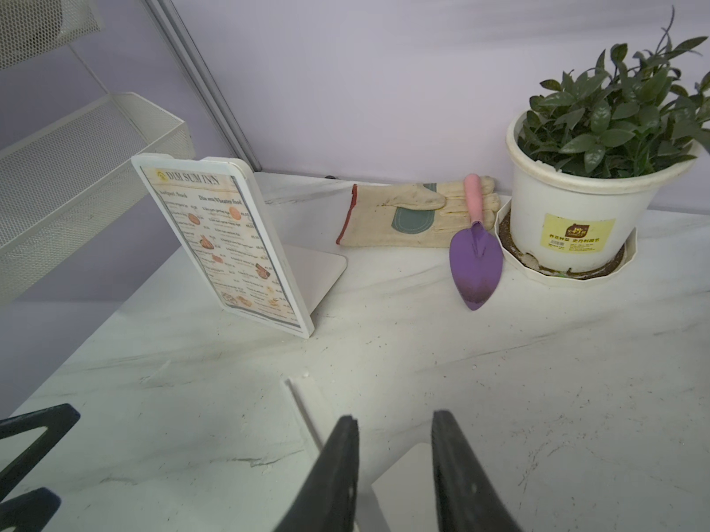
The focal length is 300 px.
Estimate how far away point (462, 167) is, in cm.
50.9
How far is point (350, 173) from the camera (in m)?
0.623
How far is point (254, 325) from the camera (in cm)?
41.7
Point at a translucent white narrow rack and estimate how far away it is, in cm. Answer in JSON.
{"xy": [52, 189], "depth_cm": 41.8}
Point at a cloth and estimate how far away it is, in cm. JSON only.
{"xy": [416, 215], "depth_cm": 47.9}
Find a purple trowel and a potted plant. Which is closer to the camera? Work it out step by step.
Purple trowel: at (475, 246), depth ≈ 38.6 cm
Potted plant: at (599, 142), depth ≈ 24.4 cm
Depths: 24.4 < 38.6
Closer to the camera: potted plant
